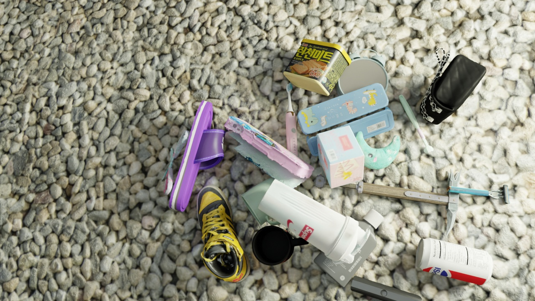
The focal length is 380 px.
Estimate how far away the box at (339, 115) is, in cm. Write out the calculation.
Edges: (302, 132), (388, 101)
Real size parallel to the image plane ~ 21.2 cm
Apparent size = sqrt((388 - 302)**2 + (132 - 101)**2) = 91 px
Distance from the camera = focal length * real size / apparent size = 380 * 21.2 / 91 = 88.5 cm
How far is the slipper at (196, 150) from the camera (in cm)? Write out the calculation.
Edges: (211, 103), (176, 210)
Real size parallel to the image plane ~ 27.1 cm
Apparent size = sqrt((211 - 176)**2 + (210 - 103)**2) = 113 px
Distance from the camera = focal length * real size / apparent size = 380 * 27.1 / 113 = 91.1 cm
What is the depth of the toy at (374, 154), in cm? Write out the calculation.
Edges: (356, 138), (400, 138)
Real size parallel to the image plane ~ 10.2 cm
Apparent size = 400 - 356 = 44 px
Distance from the camera = focal length * real size / apparent size = 380 * 10.2 / 44 = 88.1 cm
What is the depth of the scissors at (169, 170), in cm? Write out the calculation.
Edges: (185, 130), (165, 195)
Real size parallel to the image plane ~ 16.2 cm
Apparent size = sqrt((185 - 165)**2 + (195 - 130)**2) = 68 px
Distance from the camera = focal length * real size / apparent size = 380 * 16.2 / 68 = 90.5 cm
